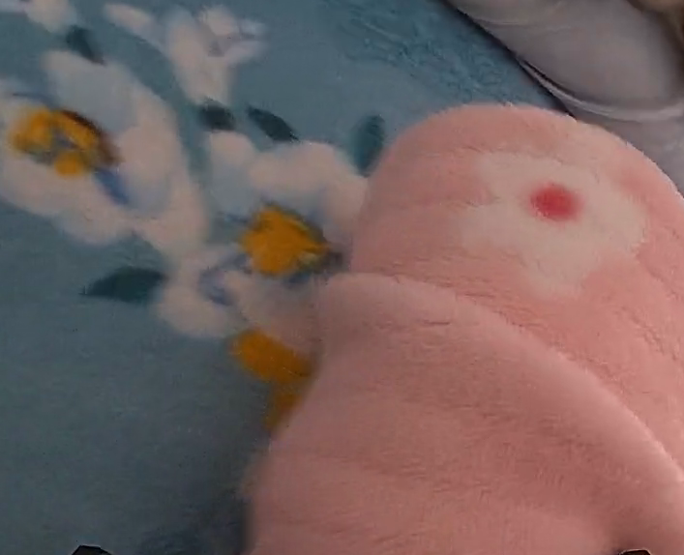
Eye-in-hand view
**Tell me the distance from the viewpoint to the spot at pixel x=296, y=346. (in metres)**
Approximately 0.143 m.

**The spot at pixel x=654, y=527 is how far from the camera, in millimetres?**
It's about 94 mm away.

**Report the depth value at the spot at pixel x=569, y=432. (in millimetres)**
The camera is 92 mm from the spot at pixel x=569, y=432.

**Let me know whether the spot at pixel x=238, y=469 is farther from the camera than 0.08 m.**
yes

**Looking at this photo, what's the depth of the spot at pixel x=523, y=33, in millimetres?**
The spot at pixel x=523, y=33 sits about 214 mm away.

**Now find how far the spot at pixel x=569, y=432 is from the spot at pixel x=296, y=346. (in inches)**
That's roughly 2.8 in.

